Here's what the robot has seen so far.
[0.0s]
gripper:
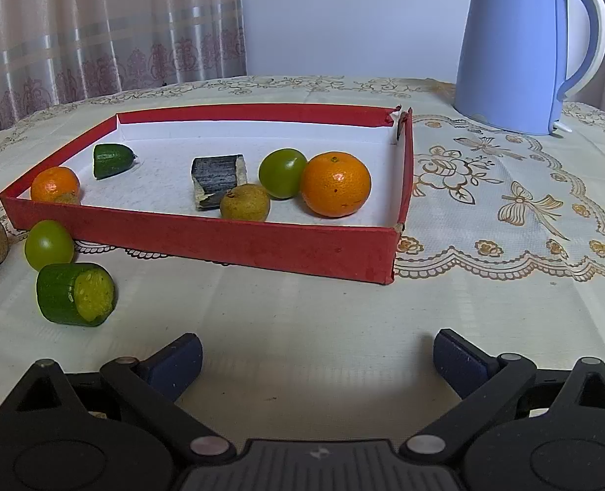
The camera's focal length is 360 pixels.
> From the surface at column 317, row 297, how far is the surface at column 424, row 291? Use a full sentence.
Measured in 3D, the distance from the surface at column 317, row 297 to the surface at column 424, row 291 is 55mm.
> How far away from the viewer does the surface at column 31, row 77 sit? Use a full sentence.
In this image, the depth of the surface at column 31, row 77 is roughly 702mm.
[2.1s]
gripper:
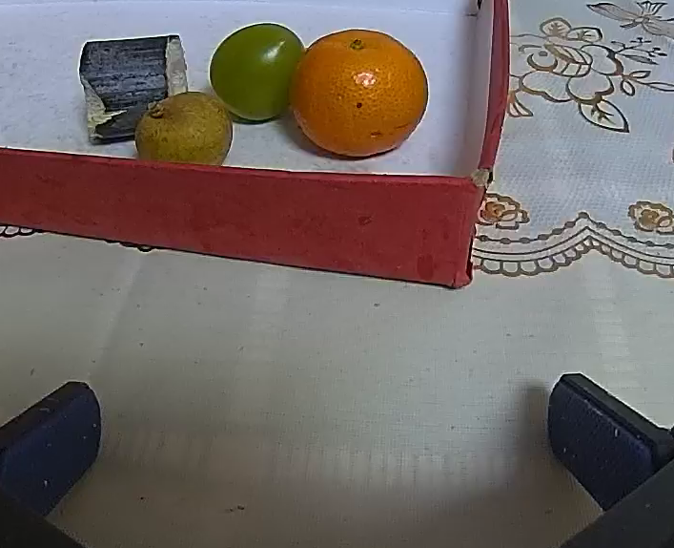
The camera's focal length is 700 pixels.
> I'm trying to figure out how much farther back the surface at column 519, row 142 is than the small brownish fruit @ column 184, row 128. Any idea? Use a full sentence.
The extra depth of the surface at column 519, row 142 over the small brownish fruit @ column 184, row 128 is 36mm.
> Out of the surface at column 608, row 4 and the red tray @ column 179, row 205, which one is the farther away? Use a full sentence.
Of the two, the surface at column 608, row 4 and the red tray @ column 179, row 205, the farther is the surface at column 608, row 4.
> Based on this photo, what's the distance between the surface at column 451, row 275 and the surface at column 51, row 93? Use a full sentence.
The surface at column 451, row 275 and the surface at column 51, row 93 are 183mm apart.
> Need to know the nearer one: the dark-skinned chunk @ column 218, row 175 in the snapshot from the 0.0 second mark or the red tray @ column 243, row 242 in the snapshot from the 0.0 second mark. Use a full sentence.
Of the dark-skinned chunk @ column 218, row 175 in the snapshot from the 0.0 second mark and the red tray @ column 243, row 242 in the snapshot from the 0.0 second mark, the one in front from the camera's view is the red tray.
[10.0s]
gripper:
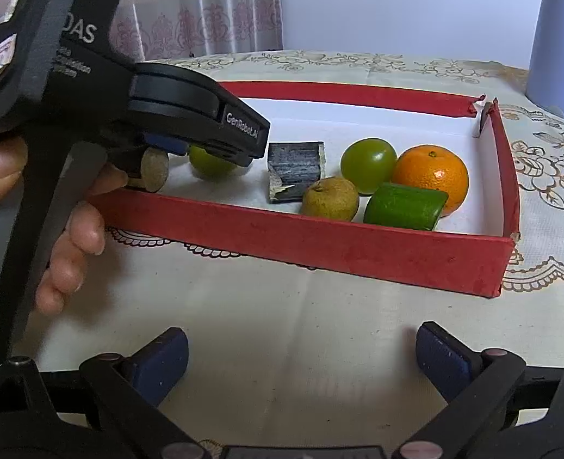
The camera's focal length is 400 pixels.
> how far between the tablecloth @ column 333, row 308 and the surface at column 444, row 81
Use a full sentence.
From the tablecloth @ column 333, row 308 to the surface at column 444, row 81 it is 402mm.
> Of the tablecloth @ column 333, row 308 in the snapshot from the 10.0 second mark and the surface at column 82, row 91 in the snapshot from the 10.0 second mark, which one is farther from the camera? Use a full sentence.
Depth comparison of the surface at column 82, row 91 in the snapshot from the 10.0 second mark and the tablecloth @ column 333, row 308 in the snapshot from the 10.0 second mark: the farther is the tablecloth @ column 333, row 308 in the snapshot from the 10.0 second mark.
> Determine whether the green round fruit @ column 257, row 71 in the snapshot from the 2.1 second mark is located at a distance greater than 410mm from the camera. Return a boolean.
false
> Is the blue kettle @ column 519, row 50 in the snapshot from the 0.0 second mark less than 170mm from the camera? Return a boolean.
false
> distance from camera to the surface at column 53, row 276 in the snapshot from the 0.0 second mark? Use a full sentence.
The z-distance from the camera to the surface at column 53, row 276 in the snapshot from the 0.0 second mark is 155mm.
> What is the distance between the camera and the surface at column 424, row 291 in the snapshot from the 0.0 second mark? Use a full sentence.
The surface at column 424, row 291 in the snapshot from the 0.0 second mark sits 181mm from the camera.
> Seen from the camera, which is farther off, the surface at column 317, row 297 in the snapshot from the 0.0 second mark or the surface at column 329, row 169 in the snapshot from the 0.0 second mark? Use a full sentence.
Checking the surface at column 317, row 297 in the snapshot from the 0.0 second mark against the surface at column 329, row 169 in the snapshot from the 0.0 second mark, the farther from the camera turns out to be the surface at column 329, row 169 in the snapshot from the 0.0 second mark.
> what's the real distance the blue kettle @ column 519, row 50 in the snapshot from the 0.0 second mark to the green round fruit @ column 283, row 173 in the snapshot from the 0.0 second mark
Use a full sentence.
The distance of the blue kettle @ column 519, row 50 in the snapshot from the 0.0 second mark from the green round fruit @ column 283, row 173 in the snapshot from the 0.0 second mark is about 340mm.
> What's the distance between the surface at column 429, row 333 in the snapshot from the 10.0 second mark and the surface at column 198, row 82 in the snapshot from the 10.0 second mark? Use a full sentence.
The vector from the surface at column 429, row 333 in the snapshot from the 10.0 second mark to the surface at column 198, row 82 in the snapshot from the 10.0 second mark has a length of 115mm.
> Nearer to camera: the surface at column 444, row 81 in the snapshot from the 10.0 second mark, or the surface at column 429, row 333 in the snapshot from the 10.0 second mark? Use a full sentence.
Of the surface at column 444, row 81 in the snapshot from the 10.0 second mark and the surface at column 429, row 333 in the snapshot from the 10.0 second mark, the shallower in depth is the surface at column 429, row 333 in the snapshot from the 10.0 second mark.
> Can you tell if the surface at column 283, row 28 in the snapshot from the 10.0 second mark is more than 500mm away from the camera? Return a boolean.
true
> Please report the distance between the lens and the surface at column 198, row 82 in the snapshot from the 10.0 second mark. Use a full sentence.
The range from the camera to the surface at column 198, row 82 in the snapshot from the 10.0 second mark is 136mm.
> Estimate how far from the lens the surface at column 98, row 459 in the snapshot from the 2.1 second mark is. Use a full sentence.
The distance between the camera and the surface at column 98, row 459 in the snapshot from the 2.1 second mark comes out to 148mm.
